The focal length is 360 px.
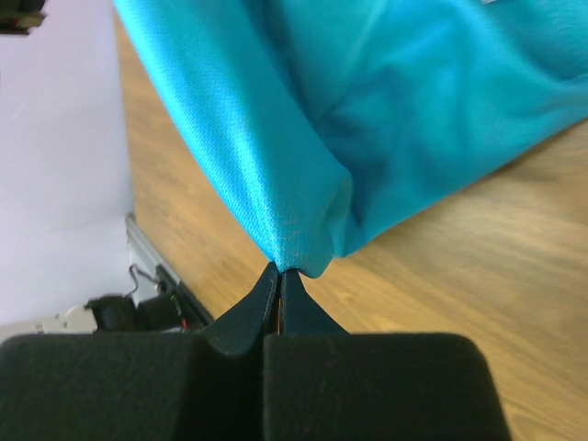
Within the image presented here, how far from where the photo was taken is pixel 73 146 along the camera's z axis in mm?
680

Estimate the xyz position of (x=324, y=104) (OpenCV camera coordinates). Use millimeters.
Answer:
(19, -79, 242)

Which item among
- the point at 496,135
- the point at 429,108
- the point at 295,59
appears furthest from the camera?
the point at 295,59

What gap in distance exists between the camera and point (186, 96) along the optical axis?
0.474 feet

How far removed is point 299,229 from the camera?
13.9cm

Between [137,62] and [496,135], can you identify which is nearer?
[496,135]

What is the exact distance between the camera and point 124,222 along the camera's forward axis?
804mm

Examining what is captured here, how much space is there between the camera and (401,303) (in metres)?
0.249

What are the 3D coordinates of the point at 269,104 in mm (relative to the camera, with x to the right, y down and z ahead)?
(-11, -48, 148)

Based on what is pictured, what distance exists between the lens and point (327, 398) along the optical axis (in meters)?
0.030

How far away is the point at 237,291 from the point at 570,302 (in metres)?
0.347

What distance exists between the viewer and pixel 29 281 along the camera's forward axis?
0.727 metres

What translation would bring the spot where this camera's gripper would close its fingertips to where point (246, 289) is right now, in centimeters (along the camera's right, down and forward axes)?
(-5.3, 6.0, 27.7)

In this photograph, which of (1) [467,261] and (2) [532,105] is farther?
(1) [467,261]

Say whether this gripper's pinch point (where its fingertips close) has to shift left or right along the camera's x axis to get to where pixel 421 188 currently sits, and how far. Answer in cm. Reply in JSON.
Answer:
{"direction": "right", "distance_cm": 7.8}

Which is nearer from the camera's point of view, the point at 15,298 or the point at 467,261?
the point at 467,261

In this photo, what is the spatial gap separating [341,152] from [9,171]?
66.8 cm

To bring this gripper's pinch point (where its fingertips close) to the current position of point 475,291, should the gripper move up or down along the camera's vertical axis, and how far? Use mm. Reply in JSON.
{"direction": "down", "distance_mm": 20}

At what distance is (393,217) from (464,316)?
0.073 m

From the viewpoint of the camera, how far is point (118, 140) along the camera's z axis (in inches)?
28.56

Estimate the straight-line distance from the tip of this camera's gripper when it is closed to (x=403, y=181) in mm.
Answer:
106

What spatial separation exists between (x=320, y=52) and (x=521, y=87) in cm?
12.3

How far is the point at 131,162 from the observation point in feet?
2.243

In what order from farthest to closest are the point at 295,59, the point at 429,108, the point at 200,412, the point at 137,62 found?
the point at 137,62 > the point at 295,59 > the point at 429,108 > the point at 200,412

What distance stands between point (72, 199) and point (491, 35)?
77.2 cm

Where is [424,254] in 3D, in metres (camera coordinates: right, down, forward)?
(0.081, 0.020, 0.227)

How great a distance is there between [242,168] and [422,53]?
0.127m
